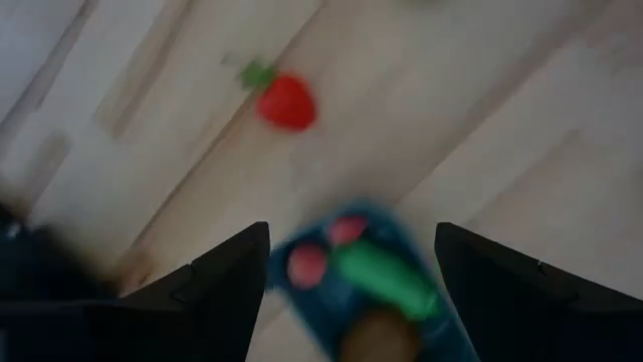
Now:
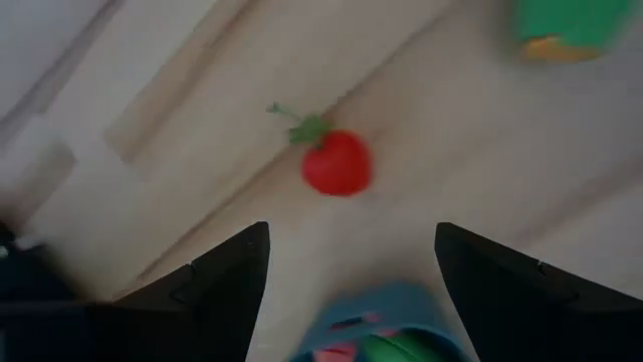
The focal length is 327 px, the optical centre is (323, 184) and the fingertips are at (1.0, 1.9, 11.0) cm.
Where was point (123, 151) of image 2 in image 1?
[110, 129]
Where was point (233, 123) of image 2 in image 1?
[200, 83]
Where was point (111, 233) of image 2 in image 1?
[106, 204]
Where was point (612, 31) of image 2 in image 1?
out of view
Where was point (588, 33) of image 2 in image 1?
out of view
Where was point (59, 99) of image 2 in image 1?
[51, 94]
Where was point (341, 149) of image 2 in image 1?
[290, 93]
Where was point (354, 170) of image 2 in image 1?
[302, 110]
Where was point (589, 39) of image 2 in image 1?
out of view
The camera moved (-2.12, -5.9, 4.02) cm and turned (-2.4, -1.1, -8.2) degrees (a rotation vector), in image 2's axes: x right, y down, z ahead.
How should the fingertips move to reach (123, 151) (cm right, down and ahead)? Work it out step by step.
Same point in image 1: (110, 129)
Lens distortion: small
Without the rotation = (110, 129) rotated by (2.4, 1.1, 8.2) degrees = (128, 86)
Shift in y = 86 - 151 = -65 px
Pixels from centre = 86 - 184 = -98 px
Depth = (focal length * move down - pixels from centre * move ahead) / shift = (327 * (-5.9) - (-98) * 4.02) / (-65) = (-1929.3 - (-393.96)) / (-65) = -1535.34 / (-65) = 23.6 cm
Right of the camera: about -14.6 cm
Down from the camera: about -2.4 cm
Offset = (right, down, depth) - fingertips = (-14.6, -2.4, 23.6) - (1.0, 1.9, 11.0) = (-15.6, -4.3, 12.6) cm
Between the fingers? no
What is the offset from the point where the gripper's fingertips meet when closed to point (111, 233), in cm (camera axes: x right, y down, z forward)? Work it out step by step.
Same point in image 1: (106, 204)
Lens distortion: small
Without the rotation = (106, 204) rotated by (2.4, 1.1, 8.2) degrees = (115, 160)
Shift in y = 160 - 233 = -73 px
Pixels from centre = 160 - 184 = -24 px
Depth = (focal length * move down - pixels from centre * move ahead) / shift = (327 * (-5.9) - (-24) * 4.02) / (-73) = (-1929.3 - (-96.48)) / (-73) = -1832.82 / (-73) = 25.1 cm
Right of the camera: about -16.5 cm
Down from the camera: about 3.9 cm
Offset = (right, down, depth) - fingertips = (-16.5, 3.9, 25.1) - (1.0, 1.9, 11.0) = (-17.5, 2.0, 14.1) cm
Between the fingers? no
